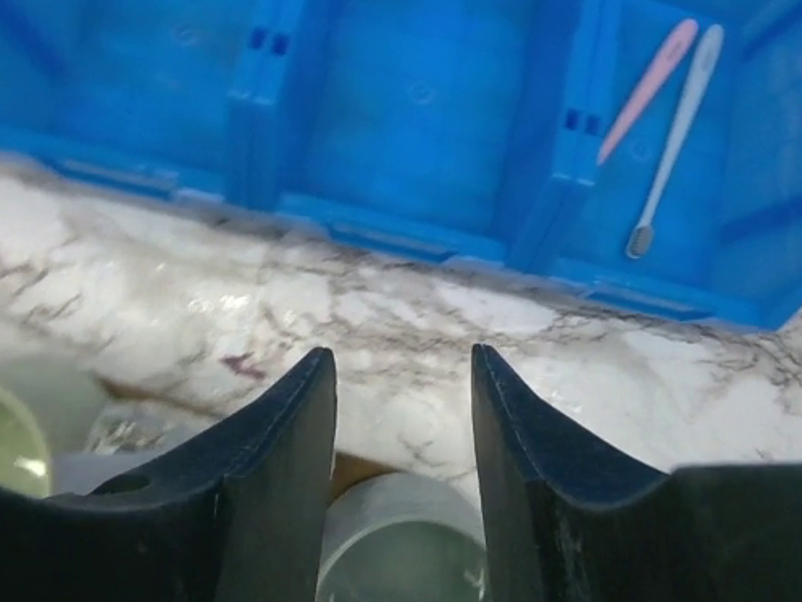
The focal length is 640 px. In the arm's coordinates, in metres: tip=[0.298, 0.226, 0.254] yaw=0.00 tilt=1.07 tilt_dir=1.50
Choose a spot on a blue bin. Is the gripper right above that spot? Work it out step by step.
Blue bin: at (423, 97)
Where the gripper would land: (371, 387)
Gap right in the image ~ 0.032 m
Gap up in the image ~ 0.185 m
Image right, in the arm's axes = (cos(yaw), sin(yaw)) = (cos(0.00), sin(0.00)) = (1.000, 0.000)
Image up, in the arm's axes = (-sin(yaw), cos(yaw)) = (0.000, 1.000)
Move = gap right * image right + gap up * image up = 0.032 * (1.000, 0.000) + 0.185 * (0.000, 1.000) = (0.032, 0.185) m
New position = tip + move = (0.298, 0.226) + (0.032, 0.185) = (0.330, 0.411) m
Length of the move = sqrt(0.032**2 + 0.185**2) = 0.188 m
Lined up (within 0.02 m)? 0.188 >= 0.02, so no
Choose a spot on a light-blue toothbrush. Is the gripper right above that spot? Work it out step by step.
Light-blue toothbrush: at (678, 129)
Where the gripper would land: (371, 387)
Gap right in the image ~ 0.205 m
Gap up in the image ~ 0.169 m
Image right, in the arm's axes = (cos(yaw), sin(yaw)) = (cos(0.00), sin(0.00)) = (1.000, 0.000)
Image up, in the arm's axes = (-sin(yaw), cos(yaw)) = (0.000, 1.000)
Move = gap right * image right + gap up * image up = 0.205 * (1.000, 0.000) + 0.169 * (0.000, 1.000) = (0.205, 0.169) m
New position = tip + move = (0.298, 0.226) + (0.205, 0.169) = (0.503, 0.395) m
Length of the move = sqrt(0.205**2 + 0.169**2) = 0.266 m
Lined up (within 0.02 m)? 0.266 >= 0.02, so no
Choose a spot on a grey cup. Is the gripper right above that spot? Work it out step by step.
Grey cup: at (399, 581)
Where the gripper would land: (371, 387)
Gap right in the image ~ 0.015 m
Gap up in the image ~ -0.104 m
Image right, in the arm's axes = (cos(yaw), sin(yaw)) = (cos(0.00), sin(0.00)) = (1.000, 0.000)
Image up, in the arm's axes = (-sin(yaw), cos(yaw)) = (0.000, 1.000)
Move = gap right * image right + gap up * image up = 0.015 * (1.000, 0.000) + (-0.104) * (0.000, 1.000) = (0.015, -0.104) m
New position = tip + move = (0.298, 0.226) + (0.015, -0.104) = (0.313, 0.122) m
Length of the move = sqrt(0.015**2 + (-0.104)**2) = 0.105 m
Lined up (within 0.02 m)? 0.105 >= 0.02, so no
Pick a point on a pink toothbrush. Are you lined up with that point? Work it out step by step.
Pink toothbrush: at (649, 87)
Where the gripper would land: (371, 387)
Gap right in the image ~ 0.186 m
Gap up in the image ~ 0.198 m
Image right, in the arm's axes = (cos(yaw), sin(yaw)) = (cos(0.00), sin(0.00)) = (1.000, 0.000)
Image up, in the arm's axes = (-sin(yaw), cos(yaw)) = (0.000, 1.000)
Move = gap right * image right + gap up * image up = 0.186 * (1.000, 0.000) + 0.198 * (0.000, 1.000) = (0.186, 0.198) m
New position = tip + move = (0.298, 0.226) + (0.186, 0.198) = (0.484, 0.424) m
Length of the move = sqrt(0.186**2 + 0.198**2) = 0.272 m
Lined up (within 0.02 m)? 0.272 >= 0.02, so no
